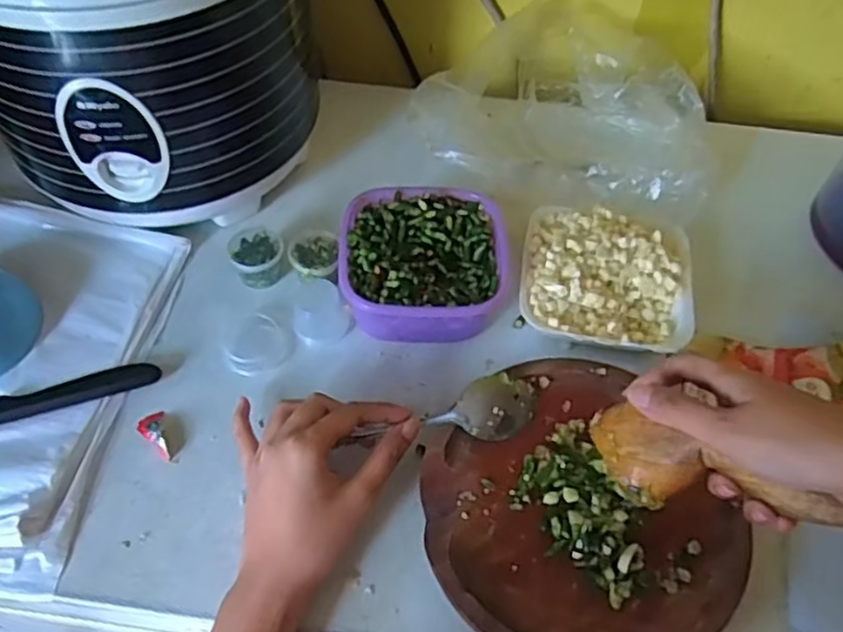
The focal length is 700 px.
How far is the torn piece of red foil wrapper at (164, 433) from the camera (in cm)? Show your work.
Edges: (139, 420), (179, 460)
Physical size ~ 3.8 cm
Size in the image = sqrt((179 - 139)**2 + (460 - 420)**2) = 57 px
Distance = focal length * physical size / size in the image = 700 * 3.8 / 57 = 46.7 cm
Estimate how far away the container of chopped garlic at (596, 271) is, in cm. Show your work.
Edges: (519, 282), (692, 282)
Physical size ~ 12.9 cm
Size in the image = 692 - 519 = 173 px
Distance = focal length * physical size / size in the image = 700 * 12.9 / 173 = 52.2 cm
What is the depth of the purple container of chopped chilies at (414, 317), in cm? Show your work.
Edges: (338, 264), (510, 264)
Physical size ~ 12.8 cm
Size in the image = 510 - 338 = 172 px
Distance = focal length * physical size / size in the image = 700 * 12.8 / 172 = 52.1 cm
